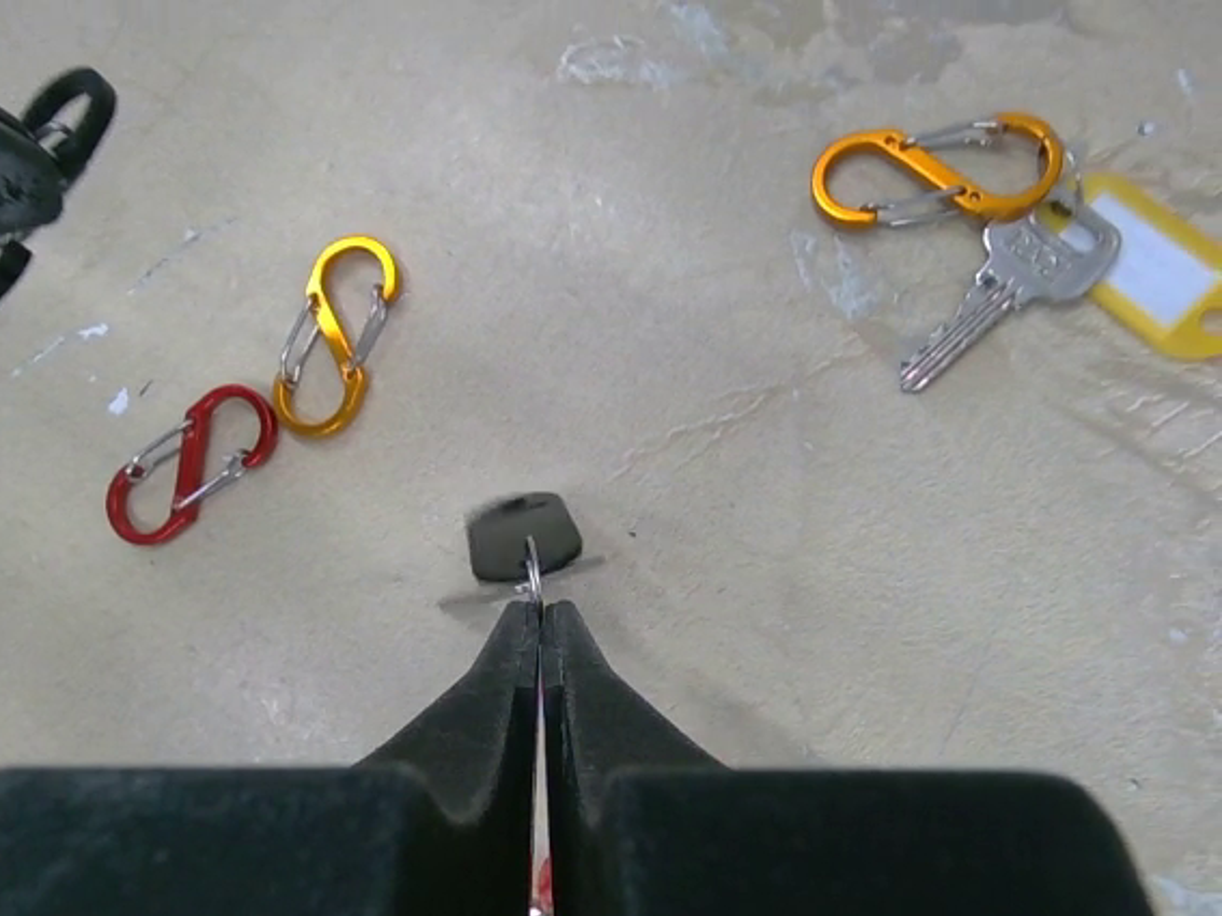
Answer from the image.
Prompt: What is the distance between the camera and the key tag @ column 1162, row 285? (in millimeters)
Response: That's 176 millimeters.

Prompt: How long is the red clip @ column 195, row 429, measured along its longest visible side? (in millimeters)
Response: Around 51 millimeters, longest side.

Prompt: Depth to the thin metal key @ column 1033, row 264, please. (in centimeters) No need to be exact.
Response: That's 18 centimeters.

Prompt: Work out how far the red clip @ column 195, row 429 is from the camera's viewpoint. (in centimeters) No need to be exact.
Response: Roughly 21 centimeters.

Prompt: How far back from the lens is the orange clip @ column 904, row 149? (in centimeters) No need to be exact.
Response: 19 centimeters, roughly.

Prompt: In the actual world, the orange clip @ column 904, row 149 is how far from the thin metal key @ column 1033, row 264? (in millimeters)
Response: Around 38 millimeters, point to point.

